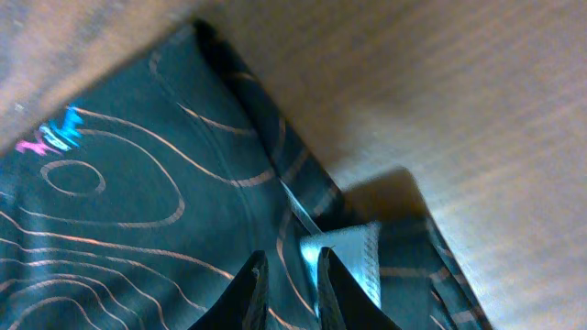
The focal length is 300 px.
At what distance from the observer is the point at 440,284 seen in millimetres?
117

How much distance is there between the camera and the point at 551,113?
93 millimetres

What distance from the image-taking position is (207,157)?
111 millimetres

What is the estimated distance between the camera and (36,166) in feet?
0.395

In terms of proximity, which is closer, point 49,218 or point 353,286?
point 353,286

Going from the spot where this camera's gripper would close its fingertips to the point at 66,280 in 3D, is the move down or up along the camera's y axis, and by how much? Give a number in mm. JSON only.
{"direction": "down", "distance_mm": 22}

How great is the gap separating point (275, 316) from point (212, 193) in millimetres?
61

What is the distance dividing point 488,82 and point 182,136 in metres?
0.104

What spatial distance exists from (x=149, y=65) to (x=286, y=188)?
0.064 m

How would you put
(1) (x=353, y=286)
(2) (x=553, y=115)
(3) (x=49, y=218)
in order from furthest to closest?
(3) (x=49, y=218), (2) (x=553, y=115), (1) (x=353, y=286)

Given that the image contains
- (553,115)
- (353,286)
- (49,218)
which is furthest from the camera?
(49,218)

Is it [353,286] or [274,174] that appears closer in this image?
[353,286]

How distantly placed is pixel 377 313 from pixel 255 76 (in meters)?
0.077

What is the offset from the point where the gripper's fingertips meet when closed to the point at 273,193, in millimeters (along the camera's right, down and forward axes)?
(-6, -23, 17)

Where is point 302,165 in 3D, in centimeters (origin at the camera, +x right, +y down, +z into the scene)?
(0.4, 0.1, 10.7)

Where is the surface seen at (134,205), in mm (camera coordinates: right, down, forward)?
(-65, 18, 123)

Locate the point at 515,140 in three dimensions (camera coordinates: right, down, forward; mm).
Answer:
(74, -8, 97)

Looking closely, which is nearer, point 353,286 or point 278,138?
point 353,286

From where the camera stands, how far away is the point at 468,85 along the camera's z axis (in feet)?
0.305

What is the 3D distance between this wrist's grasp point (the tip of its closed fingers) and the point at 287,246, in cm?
2.4

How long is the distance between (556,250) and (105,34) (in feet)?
0.583

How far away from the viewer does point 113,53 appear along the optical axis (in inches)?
4.01

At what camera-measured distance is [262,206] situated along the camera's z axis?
11.4cm

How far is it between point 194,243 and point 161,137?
0.047 m

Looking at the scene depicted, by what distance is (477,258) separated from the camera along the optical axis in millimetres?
113

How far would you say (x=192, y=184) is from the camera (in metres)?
0.116

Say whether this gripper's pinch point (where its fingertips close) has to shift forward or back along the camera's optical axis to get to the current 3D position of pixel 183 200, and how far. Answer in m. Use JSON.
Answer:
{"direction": "forward", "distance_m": 0.025}
